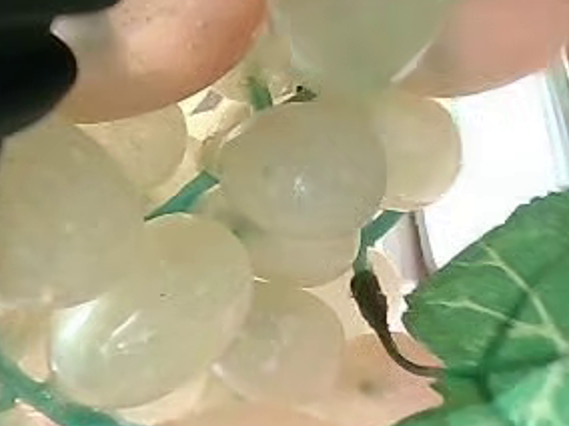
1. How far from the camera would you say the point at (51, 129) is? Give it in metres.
That's 0.077 m.
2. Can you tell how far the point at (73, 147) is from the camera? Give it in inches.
Close to 3.1 in.
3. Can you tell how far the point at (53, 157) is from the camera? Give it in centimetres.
Close to 7.6 cm.
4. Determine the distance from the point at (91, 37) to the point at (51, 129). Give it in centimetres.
It comes to 1.2 cm.
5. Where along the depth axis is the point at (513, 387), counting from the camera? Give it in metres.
Its depth is about 0.079 m.
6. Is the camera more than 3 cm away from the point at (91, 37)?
yes
